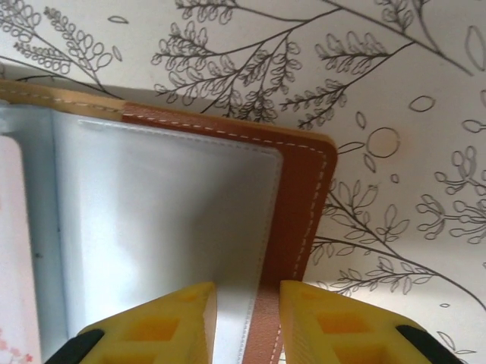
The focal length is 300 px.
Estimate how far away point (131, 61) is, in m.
0.078
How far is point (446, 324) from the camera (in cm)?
10.5
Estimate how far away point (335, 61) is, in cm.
7.6
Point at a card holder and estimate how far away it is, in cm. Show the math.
Pixel: (164, 200)
Opposite edges: (30, 219), (304, 267)
Span in pixels = √((304 - 30)² + (267 - 219)²) = 278 px
Real span ≈ 8.1 cm
Distance from the camera = focal length × real span / span in pixels = 300 × 8.1 / 278 = 8.7 cm
